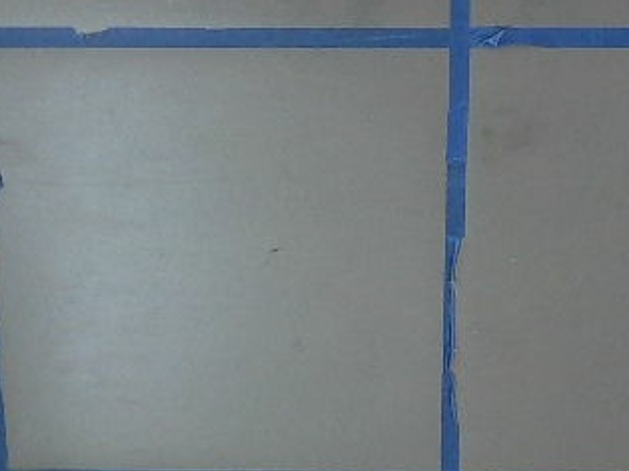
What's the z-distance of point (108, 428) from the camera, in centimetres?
52.7cm.
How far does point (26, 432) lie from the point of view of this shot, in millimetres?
532mm.
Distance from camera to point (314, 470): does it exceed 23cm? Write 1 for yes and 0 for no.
1
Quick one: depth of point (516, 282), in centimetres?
48.0cm.
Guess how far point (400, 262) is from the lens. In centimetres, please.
48.4cm.
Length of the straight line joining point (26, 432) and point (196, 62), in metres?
0.224m.
